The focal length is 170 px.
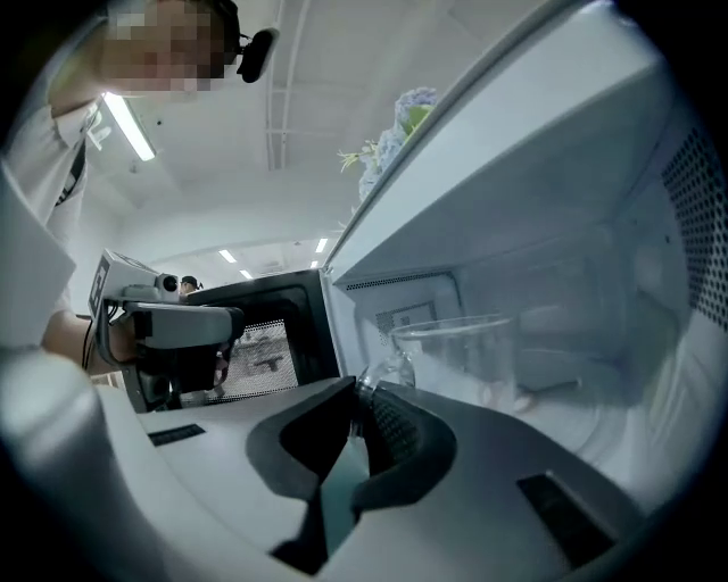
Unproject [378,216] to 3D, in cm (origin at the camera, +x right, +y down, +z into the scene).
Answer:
(0.9, -4.5, 10.1)

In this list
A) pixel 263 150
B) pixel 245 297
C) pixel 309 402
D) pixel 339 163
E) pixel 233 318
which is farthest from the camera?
pixel 339 163

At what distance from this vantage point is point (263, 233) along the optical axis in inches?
94.83

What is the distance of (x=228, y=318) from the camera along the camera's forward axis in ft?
0.336

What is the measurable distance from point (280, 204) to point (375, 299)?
2.954 m

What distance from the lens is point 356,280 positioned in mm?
244

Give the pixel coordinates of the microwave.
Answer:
(556, 216)

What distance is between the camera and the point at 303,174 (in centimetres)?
252.3

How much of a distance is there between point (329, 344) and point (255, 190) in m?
3.177

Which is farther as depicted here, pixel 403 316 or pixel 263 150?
pixel 263 150

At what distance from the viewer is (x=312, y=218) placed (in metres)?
2.659

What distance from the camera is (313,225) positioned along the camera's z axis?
2682 millimetres

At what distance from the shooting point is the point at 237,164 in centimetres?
199.8

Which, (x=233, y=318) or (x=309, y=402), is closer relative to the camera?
(x=309, y=402)

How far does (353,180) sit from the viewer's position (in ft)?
9.136

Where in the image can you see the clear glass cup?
(457, 355)

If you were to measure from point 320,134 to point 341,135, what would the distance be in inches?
13.43

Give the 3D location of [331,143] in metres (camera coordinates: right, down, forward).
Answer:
(-0.519, -2.374, 2.261)

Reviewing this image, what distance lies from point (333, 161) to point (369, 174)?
3379 mm
